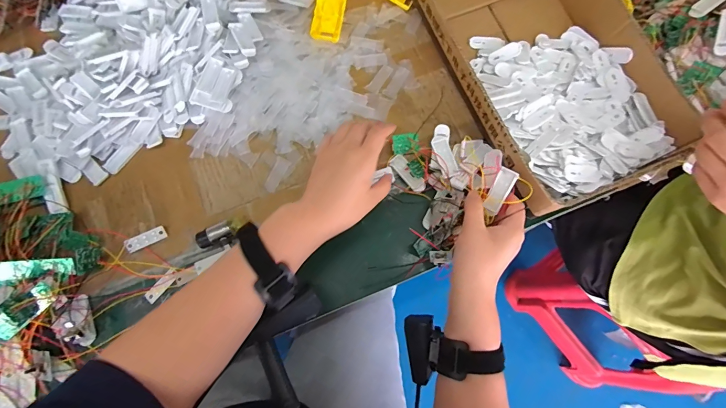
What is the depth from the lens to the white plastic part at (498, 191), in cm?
40.7
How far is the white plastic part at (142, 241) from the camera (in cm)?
44.7
